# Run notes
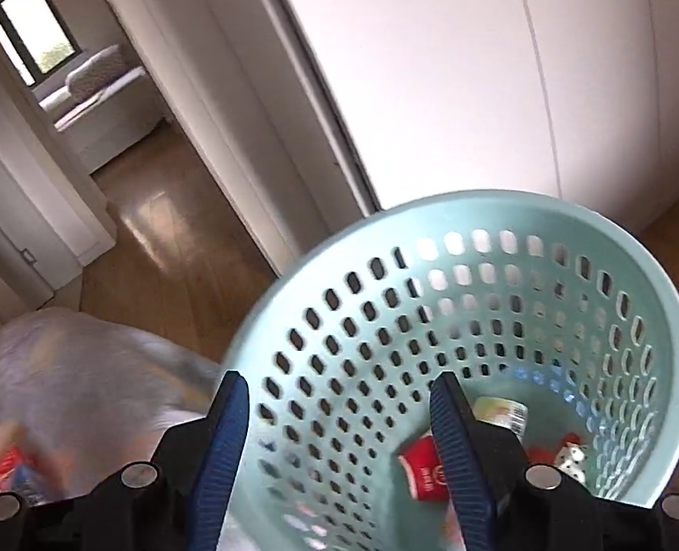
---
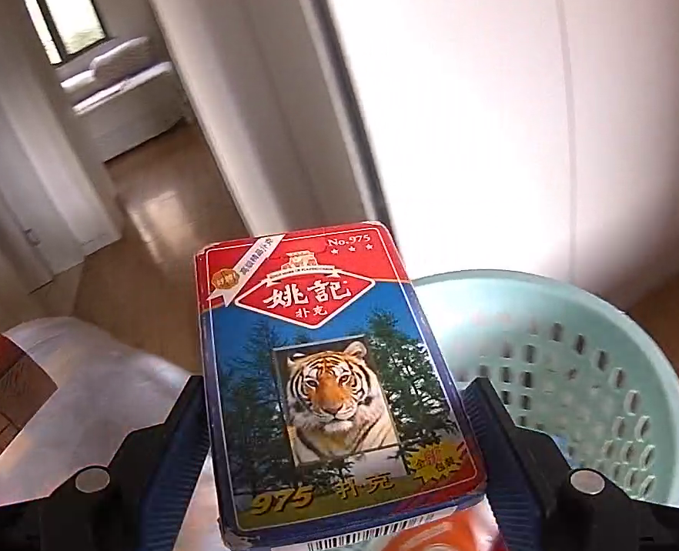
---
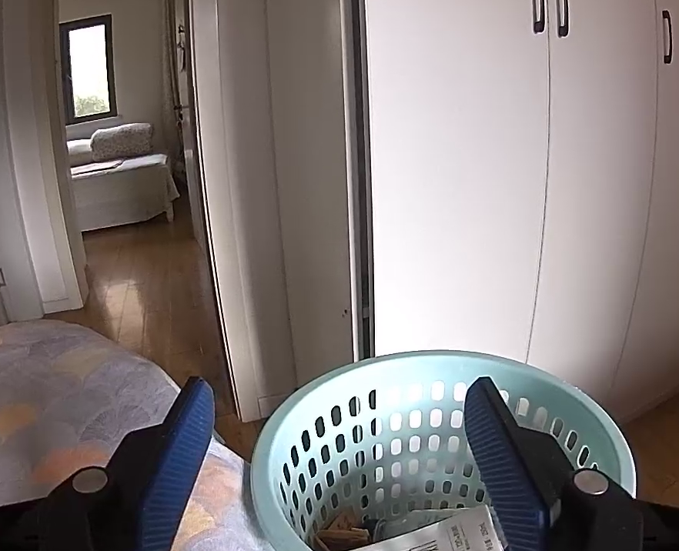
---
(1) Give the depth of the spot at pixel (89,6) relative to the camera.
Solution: ~409.5cm
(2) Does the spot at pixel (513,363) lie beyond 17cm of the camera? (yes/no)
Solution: yes
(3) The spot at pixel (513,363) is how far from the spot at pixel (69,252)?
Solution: ~238.9cm
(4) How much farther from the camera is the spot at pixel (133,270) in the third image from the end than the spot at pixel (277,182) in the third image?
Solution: 85.0cm
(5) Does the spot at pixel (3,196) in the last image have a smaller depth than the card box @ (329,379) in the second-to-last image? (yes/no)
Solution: no
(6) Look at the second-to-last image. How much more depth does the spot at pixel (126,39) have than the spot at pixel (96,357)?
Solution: ~393.1cm
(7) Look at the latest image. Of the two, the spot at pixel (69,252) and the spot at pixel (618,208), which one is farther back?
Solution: the spot at pixel (69,252)
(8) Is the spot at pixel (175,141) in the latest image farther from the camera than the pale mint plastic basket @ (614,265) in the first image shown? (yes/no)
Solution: yes
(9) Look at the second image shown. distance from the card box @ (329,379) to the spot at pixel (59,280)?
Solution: ~258.4cm
